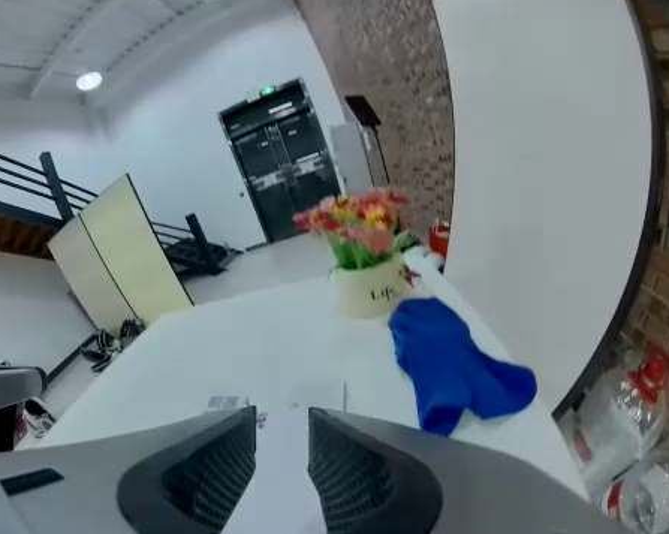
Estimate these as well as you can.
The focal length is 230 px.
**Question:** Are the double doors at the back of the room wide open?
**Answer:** No, they're closed

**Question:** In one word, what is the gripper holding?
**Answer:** Nothing

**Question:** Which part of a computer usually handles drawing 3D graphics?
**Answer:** The graphics card (GPU)

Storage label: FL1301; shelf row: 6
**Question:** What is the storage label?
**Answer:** FL1301

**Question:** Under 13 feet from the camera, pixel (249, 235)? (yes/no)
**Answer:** no

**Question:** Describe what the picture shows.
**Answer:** A gripper with two dark ribbed fingers is over a white table with a pot of colourful flowers and a blue cloth, in a room with dark double doors, a staircase and a brick wall.

